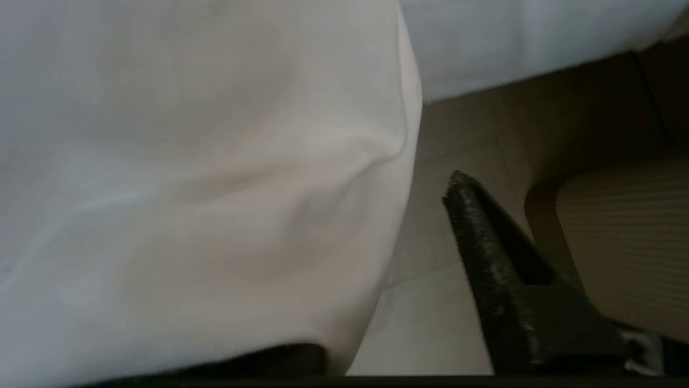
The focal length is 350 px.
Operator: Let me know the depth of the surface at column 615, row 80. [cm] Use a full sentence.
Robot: The depth of the surface at column 615, row 80 is 81.6 cm.
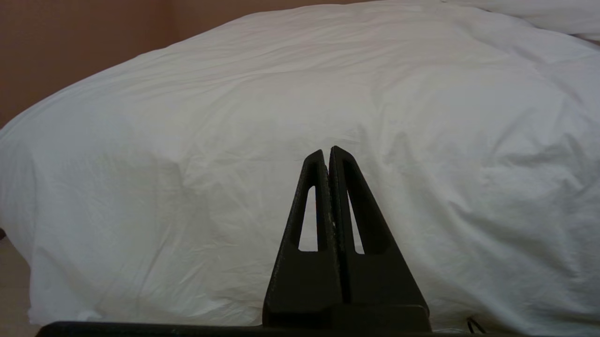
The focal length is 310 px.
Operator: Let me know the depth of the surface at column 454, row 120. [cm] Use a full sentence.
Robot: The depth of the surface at column 454, row 120 is 45.8 cm.
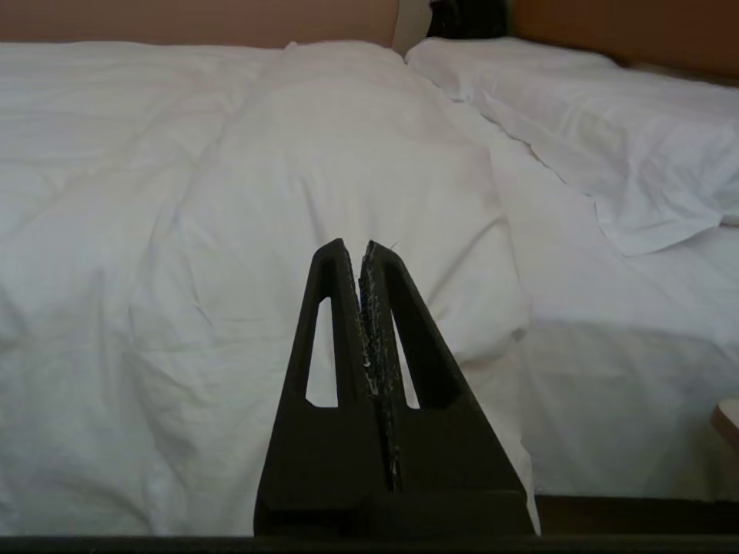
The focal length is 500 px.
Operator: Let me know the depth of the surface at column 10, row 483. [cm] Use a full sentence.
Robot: The depth of the surface at column 10, row 483 is 42.9 cm.
